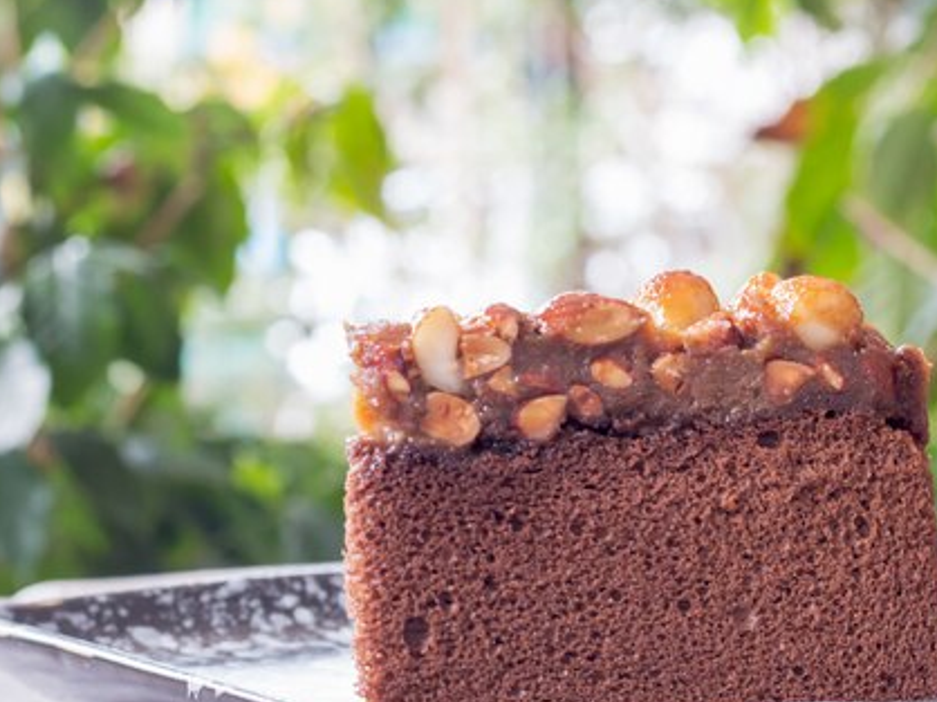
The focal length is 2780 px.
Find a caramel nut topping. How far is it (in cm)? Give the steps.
Pixel: (631, 366)
Edge pixels: (353, 380), (917, 353)
Size in pixels = √((917 − 353)² + (380 − 353)²) = 565 px
Actual size ≈ 8.6 cm
Depth = focal length × actual size ÷ size in pixels = 2780 × 8.6 ÷ 565 = 42.3 cm
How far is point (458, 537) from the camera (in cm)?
42.2
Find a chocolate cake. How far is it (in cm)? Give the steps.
Pixel: (642, 510)
Edge pixels: (350, 528), (929, 492)
Size in pixels = √((929 − 350)² + (528 − 492)²) = 580 px
Actual size ≈ 8.9 cm
Depth = focal length × actual size ÷ size in pixels = 2780 × 8.9 ÷ 580 = 42.7 cm
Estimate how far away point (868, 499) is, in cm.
43.0
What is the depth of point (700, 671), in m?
0.428
